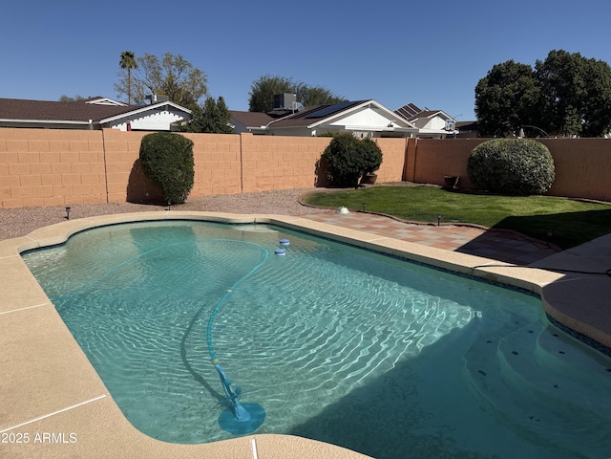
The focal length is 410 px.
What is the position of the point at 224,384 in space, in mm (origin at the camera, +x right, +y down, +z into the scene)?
(-736, 1416, 3750)

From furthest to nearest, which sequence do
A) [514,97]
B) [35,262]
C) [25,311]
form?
[514,97] → [35,262] → [25,311]

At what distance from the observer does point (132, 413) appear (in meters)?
3.32

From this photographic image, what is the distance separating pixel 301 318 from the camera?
5.28m

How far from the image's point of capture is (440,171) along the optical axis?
19.0 m

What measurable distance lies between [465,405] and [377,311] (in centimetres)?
210

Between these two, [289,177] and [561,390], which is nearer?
[561,390]

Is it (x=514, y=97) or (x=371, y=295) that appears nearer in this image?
(x=371, y=295)

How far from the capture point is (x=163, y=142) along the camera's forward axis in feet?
39.9

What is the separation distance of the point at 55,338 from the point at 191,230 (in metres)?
6.62

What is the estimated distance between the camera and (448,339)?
4695mm

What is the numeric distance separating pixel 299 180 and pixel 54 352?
44.9 ft

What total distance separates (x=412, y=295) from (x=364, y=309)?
0.90 m

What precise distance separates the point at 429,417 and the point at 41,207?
11.8 metres

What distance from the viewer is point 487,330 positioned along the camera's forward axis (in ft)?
16.1

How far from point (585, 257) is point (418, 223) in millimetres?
3900

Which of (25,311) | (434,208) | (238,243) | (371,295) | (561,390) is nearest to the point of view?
(561,390)

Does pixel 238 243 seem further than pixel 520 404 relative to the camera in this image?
Yes

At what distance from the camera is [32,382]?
3197 mm

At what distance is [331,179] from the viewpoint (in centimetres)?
1762

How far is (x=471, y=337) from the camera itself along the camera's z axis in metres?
4.75

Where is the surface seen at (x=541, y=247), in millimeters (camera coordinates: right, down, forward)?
(4536, 339, 7887)

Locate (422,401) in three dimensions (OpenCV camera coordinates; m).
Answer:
(1.02, 1.49, 3.57)
